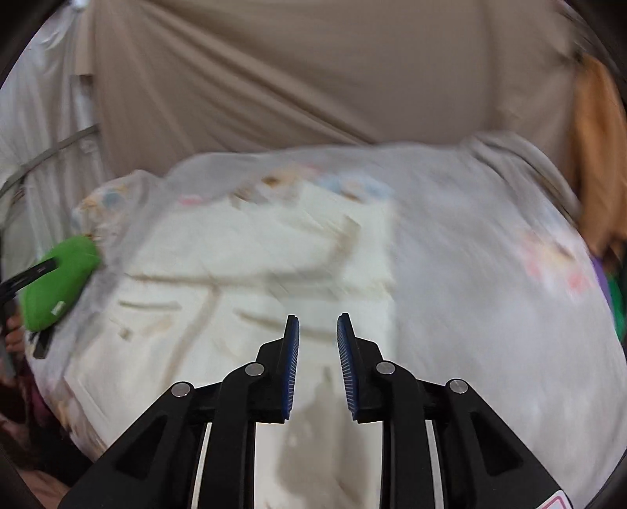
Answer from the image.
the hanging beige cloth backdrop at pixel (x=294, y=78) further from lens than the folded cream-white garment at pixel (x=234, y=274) Yes
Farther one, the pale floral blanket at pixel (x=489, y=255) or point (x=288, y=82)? point (x=288, y=82)
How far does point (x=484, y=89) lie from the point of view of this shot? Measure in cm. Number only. 37.1
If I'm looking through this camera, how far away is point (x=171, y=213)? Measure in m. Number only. 0.581
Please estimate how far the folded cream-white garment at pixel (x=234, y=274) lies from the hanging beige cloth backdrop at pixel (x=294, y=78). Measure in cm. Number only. 49.9
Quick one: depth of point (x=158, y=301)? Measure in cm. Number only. 35.4
